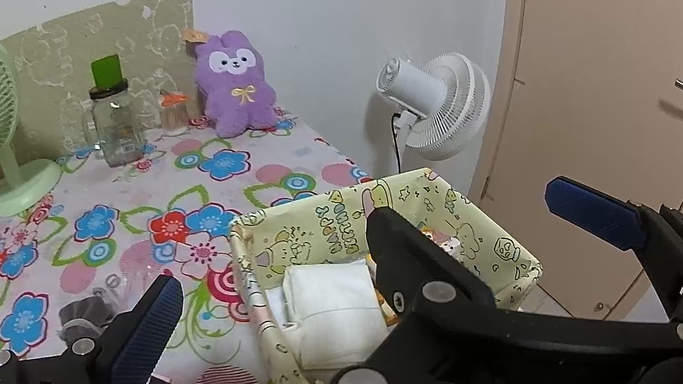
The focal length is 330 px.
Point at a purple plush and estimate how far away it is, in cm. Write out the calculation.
Pixel: (227, 71)
Endpoints: (204, 93), (264, 74)
Apparent span = √((264 − 204)² + (93 − 74)²) = 63 px
Actual span ≈ 11.7 cm
Distance from the camera = focal length × actual span / apparent span = 330 × 11.7 / 63 = 61.3 cm
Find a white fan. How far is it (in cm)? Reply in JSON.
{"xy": [441, 98], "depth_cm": 72.2}
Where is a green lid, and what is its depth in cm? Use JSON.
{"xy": [106, 69], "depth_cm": 43.4}
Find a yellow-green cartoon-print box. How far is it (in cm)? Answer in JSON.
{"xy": [320, 228], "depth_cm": 27.4}
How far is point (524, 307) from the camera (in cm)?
101.5
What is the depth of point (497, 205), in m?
1.217
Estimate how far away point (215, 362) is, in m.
0.242
